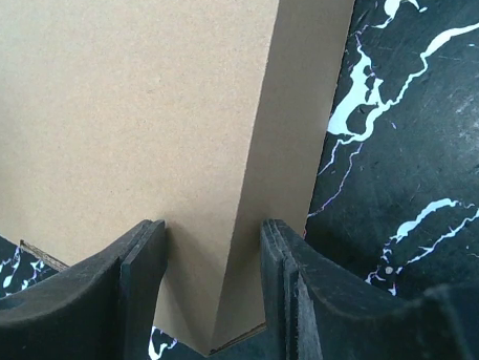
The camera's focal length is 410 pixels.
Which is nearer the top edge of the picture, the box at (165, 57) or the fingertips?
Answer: The box at (165, 57)
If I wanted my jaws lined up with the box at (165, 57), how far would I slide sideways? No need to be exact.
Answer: 16 millimeters left
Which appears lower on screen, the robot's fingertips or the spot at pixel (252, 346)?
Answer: The spot at pixel (252, 346)
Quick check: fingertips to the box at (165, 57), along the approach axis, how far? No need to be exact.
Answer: Approx. 48 millimeters
